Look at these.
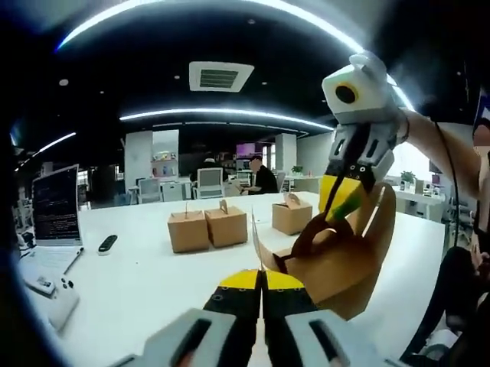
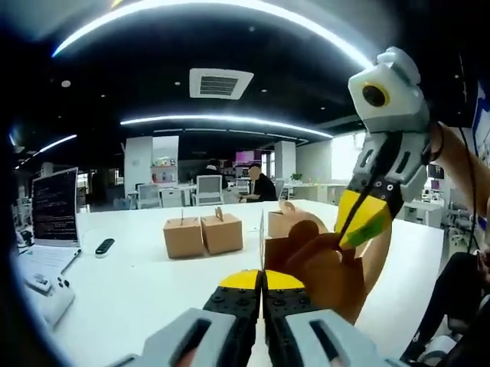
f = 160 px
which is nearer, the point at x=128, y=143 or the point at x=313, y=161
the point at x=128, y=143
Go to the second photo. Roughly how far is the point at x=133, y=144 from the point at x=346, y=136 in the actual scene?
7.04 m
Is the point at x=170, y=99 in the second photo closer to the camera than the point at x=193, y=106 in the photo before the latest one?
yep
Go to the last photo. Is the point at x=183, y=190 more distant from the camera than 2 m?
yep
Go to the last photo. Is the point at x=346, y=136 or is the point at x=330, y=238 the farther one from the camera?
the point at x=346, y=136
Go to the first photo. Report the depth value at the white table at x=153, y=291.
0.21 m
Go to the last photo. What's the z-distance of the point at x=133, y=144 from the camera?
3.87 m
